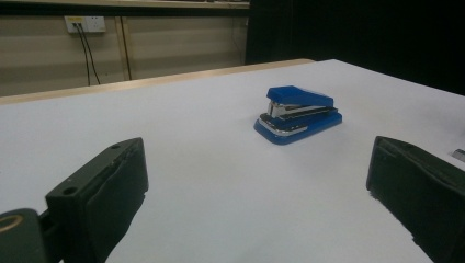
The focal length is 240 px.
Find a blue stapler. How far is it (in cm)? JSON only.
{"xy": [303, 113], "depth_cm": 31.4}
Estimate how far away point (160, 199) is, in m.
0.206
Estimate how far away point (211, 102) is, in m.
0.388
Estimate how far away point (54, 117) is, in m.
0.310
